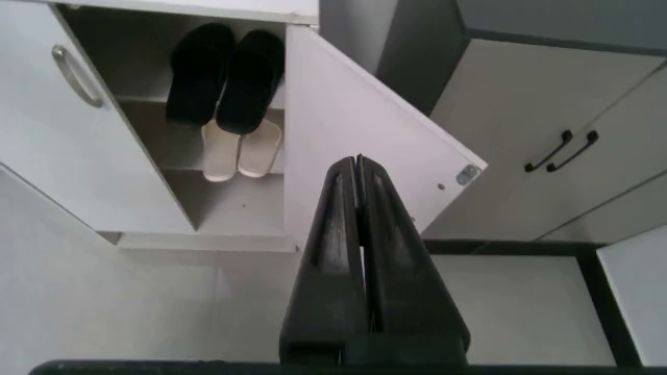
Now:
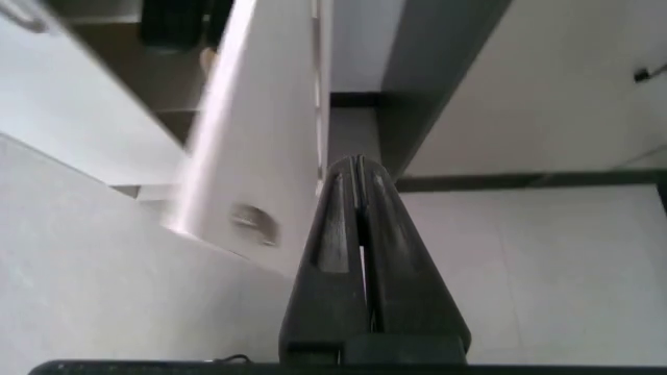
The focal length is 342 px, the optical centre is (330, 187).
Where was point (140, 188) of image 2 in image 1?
[122, 234]
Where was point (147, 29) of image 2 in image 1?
[170, 108]
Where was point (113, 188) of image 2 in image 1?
[97, 234]
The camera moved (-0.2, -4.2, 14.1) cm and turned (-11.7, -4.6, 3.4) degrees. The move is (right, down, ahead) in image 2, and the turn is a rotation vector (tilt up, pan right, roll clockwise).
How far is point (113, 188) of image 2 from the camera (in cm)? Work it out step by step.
Same point in image 1: (97, 234)
Lens distortion: small
With the camera's turn undone = (97, 234) rotated by (11.7, 4.6, -3.4) degrees = (138, 175)
Disparity in x = 138 - 113 = 25 px
Pixels from centre = 138 - 330 = -192 px
Depth = (focal length * move right - pixels from centre * move ahead) / disparity = (342 * (-0.2) - (-192) * 14.1) / 25 = (-68.4 - (-2707.2)) / 25 = 2638.8 / 25 = 105.6 cm
